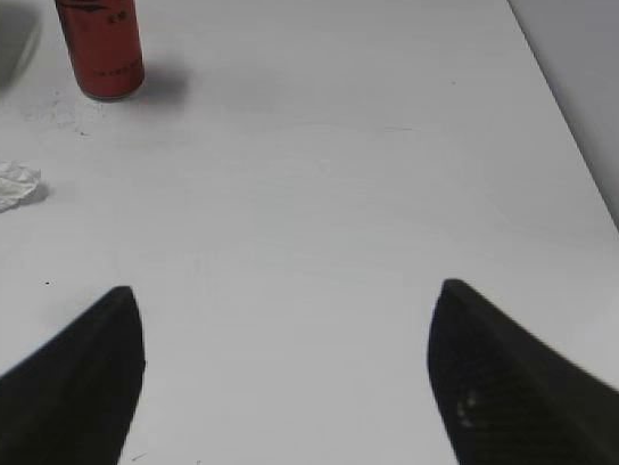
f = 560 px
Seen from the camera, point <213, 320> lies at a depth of 13.7 inches.
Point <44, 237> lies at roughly 14.5 inches from the camera.
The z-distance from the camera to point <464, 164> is 17.6 inches.
